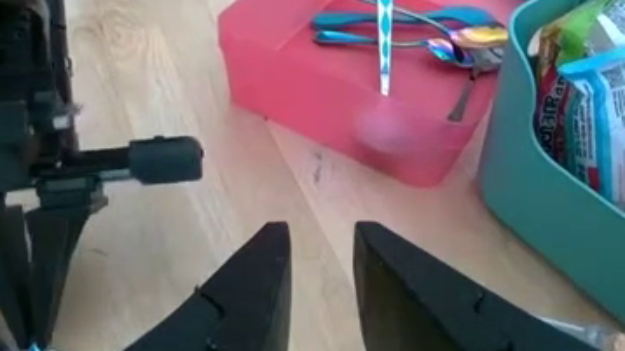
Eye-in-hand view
### Estimate the sideways and vertical offset of the teal bin seen at (594, 268) from the gripper's line of sight. Roughly is fine.
right 0.17m; down 0.11m

### The teal bin seen at (594, 268): still ahead of the fingertips after they advance 0.3m in the direction they face?
nope

